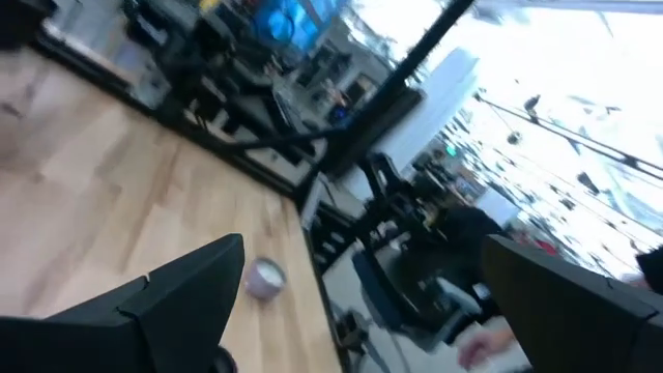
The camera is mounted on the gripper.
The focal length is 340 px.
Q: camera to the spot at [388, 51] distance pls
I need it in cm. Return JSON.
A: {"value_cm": 353.7}
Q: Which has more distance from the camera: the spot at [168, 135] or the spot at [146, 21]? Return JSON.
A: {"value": "spot at [146, 21]"}
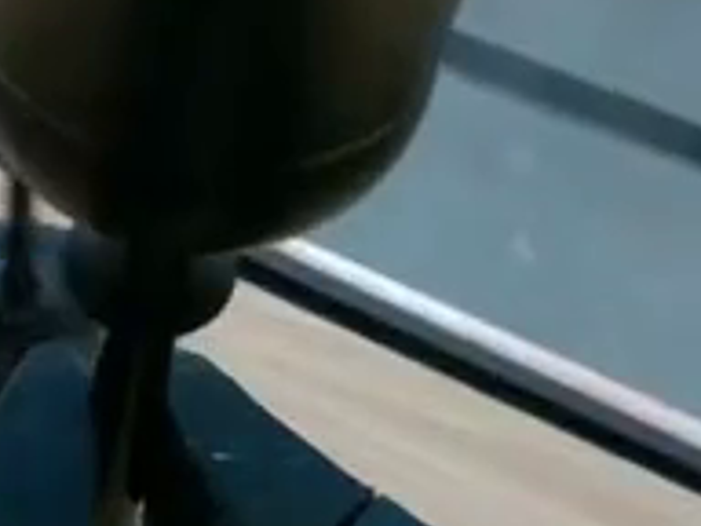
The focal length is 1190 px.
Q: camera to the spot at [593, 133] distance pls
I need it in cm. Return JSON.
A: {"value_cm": 164.5}
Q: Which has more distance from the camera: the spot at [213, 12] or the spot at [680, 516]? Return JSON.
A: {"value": "spot at [680, 516]"}
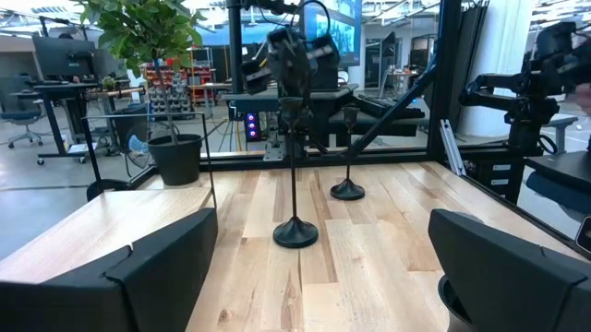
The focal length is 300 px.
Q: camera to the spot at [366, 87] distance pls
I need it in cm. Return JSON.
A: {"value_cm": 346.5}
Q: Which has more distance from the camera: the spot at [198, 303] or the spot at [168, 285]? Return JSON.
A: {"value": "spot at [198, 303]"}
